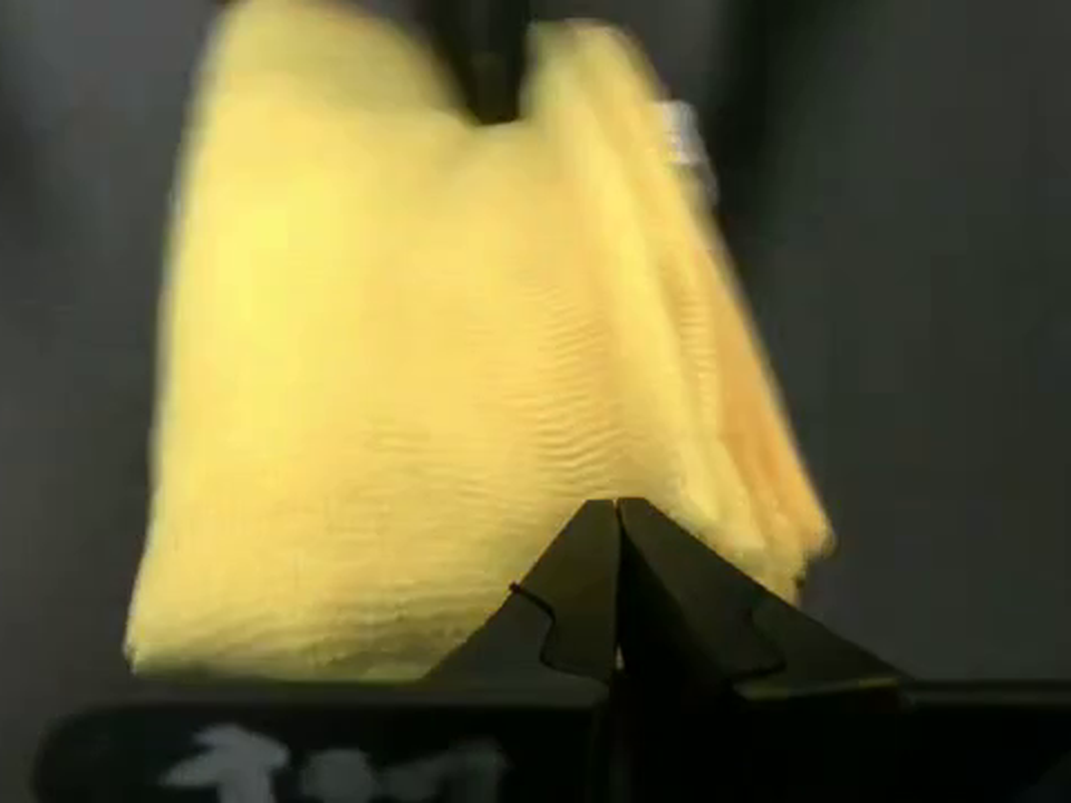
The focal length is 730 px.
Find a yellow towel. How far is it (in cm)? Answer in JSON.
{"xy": [460, 358], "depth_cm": 12.9}
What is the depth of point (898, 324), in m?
0.14
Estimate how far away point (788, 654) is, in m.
0.06
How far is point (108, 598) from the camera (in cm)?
11.7
